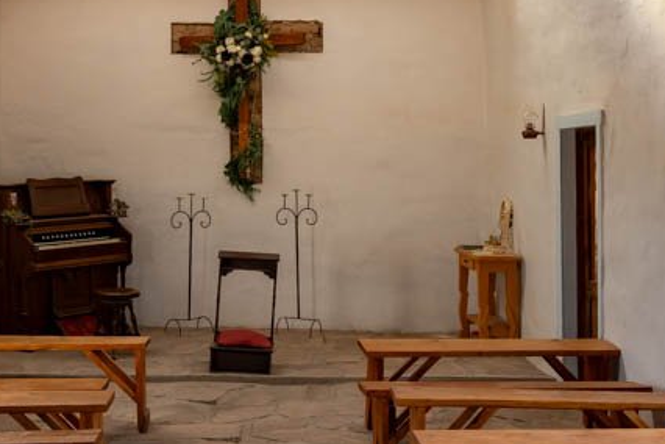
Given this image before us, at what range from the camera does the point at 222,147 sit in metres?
10.6

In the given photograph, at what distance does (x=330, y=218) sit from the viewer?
34.9 feet

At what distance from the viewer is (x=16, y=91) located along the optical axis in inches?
411

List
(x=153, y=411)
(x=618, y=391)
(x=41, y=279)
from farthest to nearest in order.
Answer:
(x=41, y=279)
(x=153, y=411)
(x=618, y=391)

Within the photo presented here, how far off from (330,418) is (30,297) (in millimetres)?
3078

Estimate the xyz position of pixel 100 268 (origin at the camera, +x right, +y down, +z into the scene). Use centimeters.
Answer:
(-193, 38, 970)

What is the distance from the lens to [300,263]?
34.9 feet

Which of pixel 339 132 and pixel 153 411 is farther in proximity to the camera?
pixel 339 132

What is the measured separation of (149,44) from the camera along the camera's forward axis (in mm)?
10566

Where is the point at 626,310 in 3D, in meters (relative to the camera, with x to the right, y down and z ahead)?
(1.67, 0.51, 6.84)

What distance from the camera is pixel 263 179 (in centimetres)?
1060

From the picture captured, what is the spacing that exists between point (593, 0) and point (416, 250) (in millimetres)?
3656

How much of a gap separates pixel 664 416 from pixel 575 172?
261 centimetres

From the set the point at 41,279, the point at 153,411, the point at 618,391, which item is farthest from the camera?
the point at 41,279

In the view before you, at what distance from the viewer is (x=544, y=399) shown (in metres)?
5.54

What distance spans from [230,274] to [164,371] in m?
2.30

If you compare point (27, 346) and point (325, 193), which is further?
point (325, 193)

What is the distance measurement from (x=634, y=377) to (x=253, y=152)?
15.5ft

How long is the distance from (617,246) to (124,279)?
491 cm

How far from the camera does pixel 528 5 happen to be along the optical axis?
356 inches

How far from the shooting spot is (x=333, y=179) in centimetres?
1064

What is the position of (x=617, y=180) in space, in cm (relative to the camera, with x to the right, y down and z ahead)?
(162, -23, 693)
